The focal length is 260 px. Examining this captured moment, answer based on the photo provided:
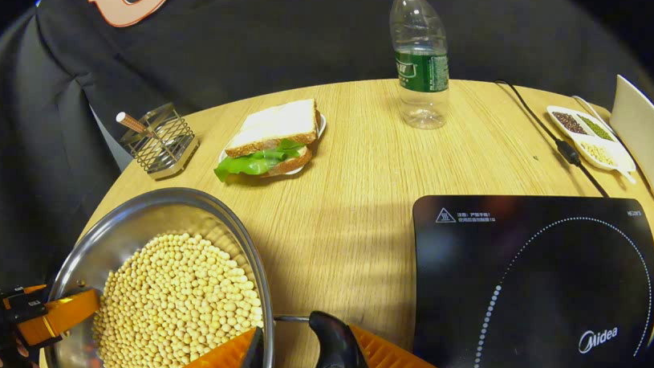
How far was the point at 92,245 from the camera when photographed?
17.2cm

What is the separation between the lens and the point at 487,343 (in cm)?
8.7

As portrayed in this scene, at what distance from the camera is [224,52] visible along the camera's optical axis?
1.499 feet

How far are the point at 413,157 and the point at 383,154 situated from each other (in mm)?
36

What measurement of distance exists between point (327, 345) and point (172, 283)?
16.2 cm

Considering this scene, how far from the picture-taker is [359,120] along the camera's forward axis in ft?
1.177

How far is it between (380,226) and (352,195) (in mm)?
50

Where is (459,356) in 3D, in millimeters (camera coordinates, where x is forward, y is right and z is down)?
(87, 71, 92)

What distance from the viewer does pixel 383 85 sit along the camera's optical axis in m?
0.442

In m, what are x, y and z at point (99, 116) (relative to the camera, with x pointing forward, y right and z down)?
(0.485, -0.622, -0.254)

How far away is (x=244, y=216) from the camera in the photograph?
0.864ft

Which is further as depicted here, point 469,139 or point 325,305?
point 469,139

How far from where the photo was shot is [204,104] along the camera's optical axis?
1.896ft

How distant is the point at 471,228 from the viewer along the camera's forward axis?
140 millimetres

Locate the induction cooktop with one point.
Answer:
(532, 285)

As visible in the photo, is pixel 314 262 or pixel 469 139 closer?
pixel 314 262

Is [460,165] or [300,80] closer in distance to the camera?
[460,165]

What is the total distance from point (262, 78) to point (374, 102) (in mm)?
274
